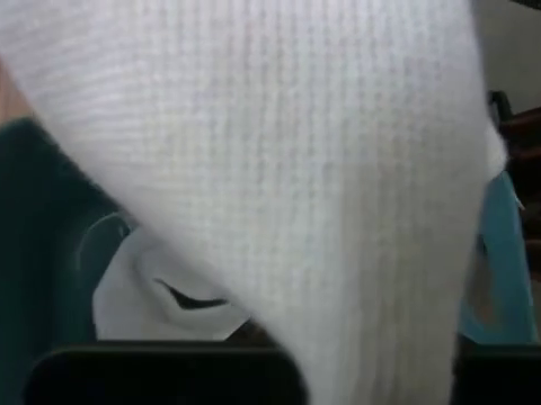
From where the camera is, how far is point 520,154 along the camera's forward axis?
2.647 ft

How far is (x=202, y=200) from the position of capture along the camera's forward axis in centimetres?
6.2

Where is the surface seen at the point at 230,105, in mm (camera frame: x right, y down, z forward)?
(-6, -16, 60)

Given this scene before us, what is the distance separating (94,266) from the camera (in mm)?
263

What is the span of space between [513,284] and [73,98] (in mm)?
246

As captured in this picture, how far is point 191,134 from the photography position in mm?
61

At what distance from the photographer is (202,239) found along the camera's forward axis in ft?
0.21

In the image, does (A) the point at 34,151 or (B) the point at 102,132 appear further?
(A) the point at 34,151

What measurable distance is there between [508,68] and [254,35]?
1797 mm

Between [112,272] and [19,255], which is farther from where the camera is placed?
[112,272]

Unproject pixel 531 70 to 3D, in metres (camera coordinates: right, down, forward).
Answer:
(1.115, -0.567, 1.498)

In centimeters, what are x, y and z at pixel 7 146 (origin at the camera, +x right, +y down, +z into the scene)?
(-10.8, -2.3, 15.4)

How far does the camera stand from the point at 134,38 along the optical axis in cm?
6.3

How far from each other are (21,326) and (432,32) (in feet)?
0.71

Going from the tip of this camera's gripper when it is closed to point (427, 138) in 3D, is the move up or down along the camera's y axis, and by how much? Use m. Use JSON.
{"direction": "up", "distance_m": 0.030}

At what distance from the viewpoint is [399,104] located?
58mm

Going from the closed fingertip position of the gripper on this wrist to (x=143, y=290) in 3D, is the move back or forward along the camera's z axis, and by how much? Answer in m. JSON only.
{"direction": "forward", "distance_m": 0.128}

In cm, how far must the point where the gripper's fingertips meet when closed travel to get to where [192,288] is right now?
15.4

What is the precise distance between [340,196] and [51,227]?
0.745 feet

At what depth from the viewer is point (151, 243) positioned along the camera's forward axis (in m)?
0.24

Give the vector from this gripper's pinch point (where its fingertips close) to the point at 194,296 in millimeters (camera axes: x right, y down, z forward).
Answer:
(-65, 42, 133)

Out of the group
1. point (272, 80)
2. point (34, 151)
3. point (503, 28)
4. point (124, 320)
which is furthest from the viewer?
point (503, 28)

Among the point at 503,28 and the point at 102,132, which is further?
the point at 503,28

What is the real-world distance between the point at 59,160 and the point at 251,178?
16.5cm

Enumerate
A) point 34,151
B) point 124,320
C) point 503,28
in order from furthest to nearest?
point 503,28
point 124,320
point 34,151

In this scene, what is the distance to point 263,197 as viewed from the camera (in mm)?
60

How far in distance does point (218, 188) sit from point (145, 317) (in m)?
0.20
